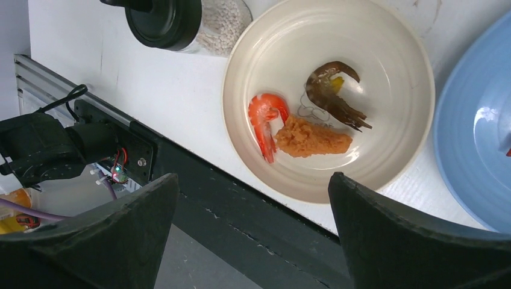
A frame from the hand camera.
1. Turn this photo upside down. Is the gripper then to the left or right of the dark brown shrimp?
Right
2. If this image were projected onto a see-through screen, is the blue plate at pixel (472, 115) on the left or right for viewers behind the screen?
Left
